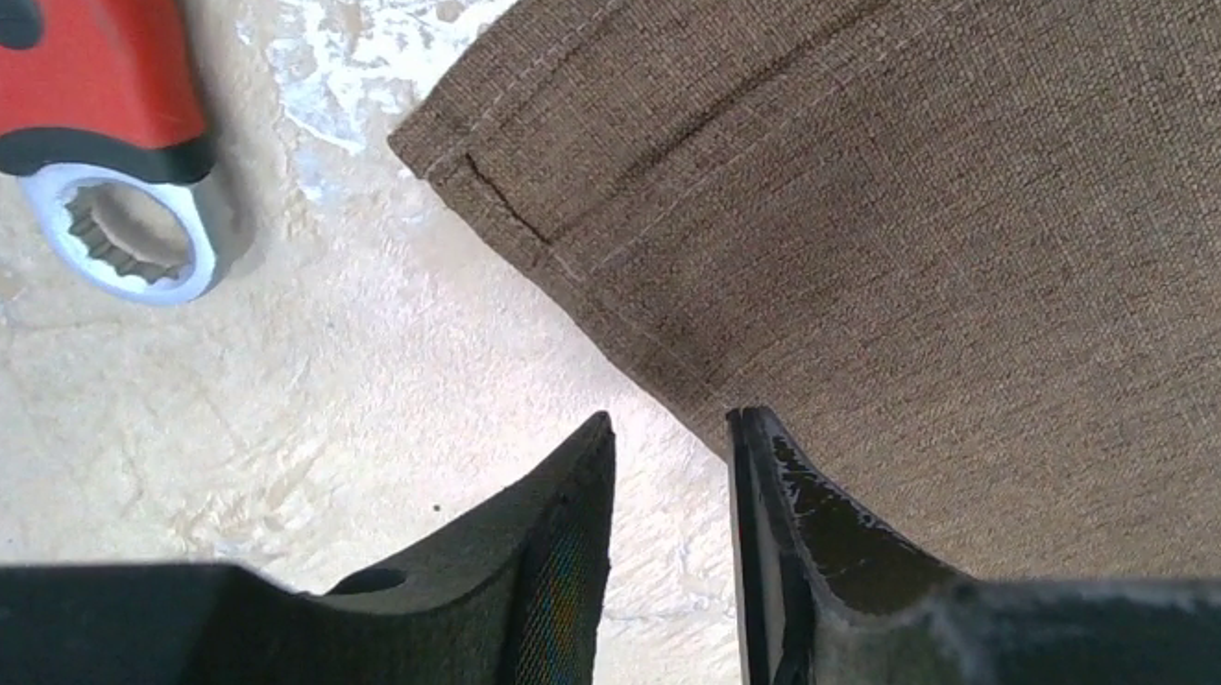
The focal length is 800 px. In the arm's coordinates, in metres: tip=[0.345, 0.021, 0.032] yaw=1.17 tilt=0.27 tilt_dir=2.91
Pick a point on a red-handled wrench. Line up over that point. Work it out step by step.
Red-handled wrench: at (58, 32)
Where the gripper would land: (692, 362)
Error right in the picture ≈ -0.090 m
Error up in the picture ≈ 0.071 m
Picture right, in the arm's axes = (cos(yaw), sin(yaw)) = (cos(1.17), sin(1.17)) = (0.390, 0.921)
Picture up, in the arm's axes = (-sin(yaw), cos(yaw)) = (-0.921, 0.390)
Move = error right × picture right + error up × picture up = -0.090 × (0.390, 0.921) + 0.071 × (-0.921, 0.390) = (-0.100, -0.055) m
Goal = tip + move = (0.345, 0.021) + (-0.100, -0.055) = (0.245, -0.034) m
Length of the move = √((-0.100)² + (-0.055)²) = 0.114 m
Already lined up (within 0.02 m)? 0.114 ≥ 0.02, so no
